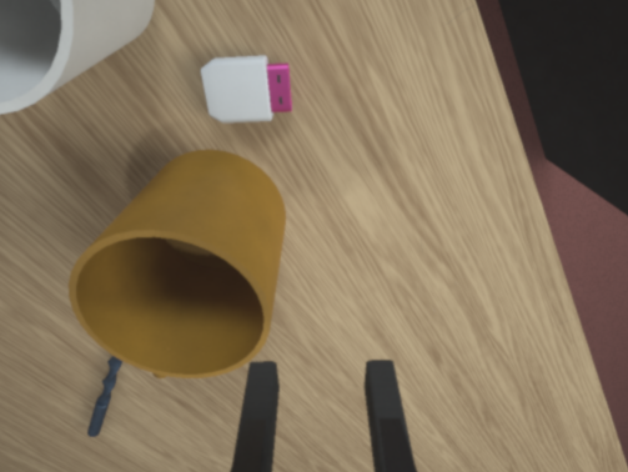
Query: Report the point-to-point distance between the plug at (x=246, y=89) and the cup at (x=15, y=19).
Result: 9.5 centimeters
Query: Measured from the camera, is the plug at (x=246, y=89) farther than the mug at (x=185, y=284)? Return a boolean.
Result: false
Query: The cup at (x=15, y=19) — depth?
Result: 15.4 centimeters
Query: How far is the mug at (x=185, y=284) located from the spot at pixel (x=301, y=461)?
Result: 27.0 centimeters
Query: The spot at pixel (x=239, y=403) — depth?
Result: 33.9 centimeters
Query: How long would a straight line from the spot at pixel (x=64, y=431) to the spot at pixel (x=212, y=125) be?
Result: 35.5 centimeters
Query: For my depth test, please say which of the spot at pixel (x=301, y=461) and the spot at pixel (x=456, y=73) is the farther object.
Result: the spot at pixel (x=301, y=461)
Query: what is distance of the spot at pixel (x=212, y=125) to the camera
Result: 20.7 centimeters
